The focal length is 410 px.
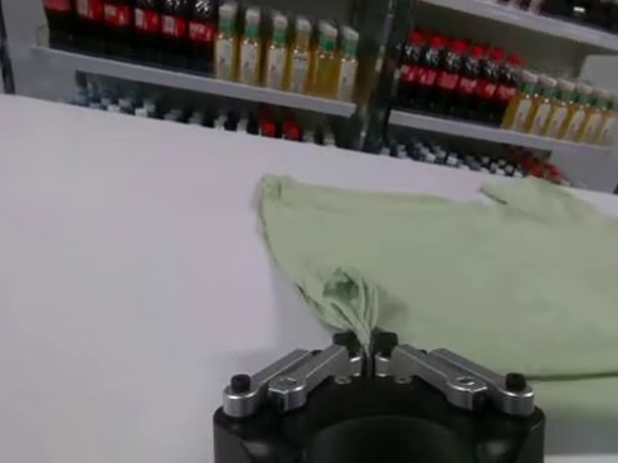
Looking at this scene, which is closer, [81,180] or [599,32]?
[81,180]

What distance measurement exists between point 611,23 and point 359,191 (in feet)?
4.63

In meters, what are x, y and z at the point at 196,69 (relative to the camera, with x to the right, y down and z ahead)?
(-0.322, -0.469, 1.230)

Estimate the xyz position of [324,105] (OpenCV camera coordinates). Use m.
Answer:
(0.049, -0.386, 1.267)

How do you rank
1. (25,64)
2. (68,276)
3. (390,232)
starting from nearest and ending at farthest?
(68,276) → (390,232) → (25,64)

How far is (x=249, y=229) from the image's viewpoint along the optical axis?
383mm

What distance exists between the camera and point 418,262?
1.174ft

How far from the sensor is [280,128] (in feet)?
4.52

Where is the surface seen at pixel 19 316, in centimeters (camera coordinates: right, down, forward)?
(-17.0, 5.0, 25.6)

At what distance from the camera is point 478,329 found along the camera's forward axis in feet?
0.93

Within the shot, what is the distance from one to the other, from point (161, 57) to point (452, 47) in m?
0.88

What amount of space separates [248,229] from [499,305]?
22.4 centimetres

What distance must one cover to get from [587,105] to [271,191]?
1.44 meters

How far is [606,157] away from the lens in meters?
1.45

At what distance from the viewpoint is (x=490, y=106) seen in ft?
4.46

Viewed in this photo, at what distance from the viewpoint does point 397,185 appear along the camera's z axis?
1.773 feet

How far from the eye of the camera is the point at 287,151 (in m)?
0.57

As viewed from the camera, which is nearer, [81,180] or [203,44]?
[81,180]

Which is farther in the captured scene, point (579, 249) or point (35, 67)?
point (35, 67)

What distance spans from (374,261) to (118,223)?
215 mm

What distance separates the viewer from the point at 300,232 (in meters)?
0.38

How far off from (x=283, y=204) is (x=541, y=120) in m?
1.33

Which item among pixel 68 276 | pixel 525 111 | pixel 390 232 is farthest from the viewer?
pixel 525 111
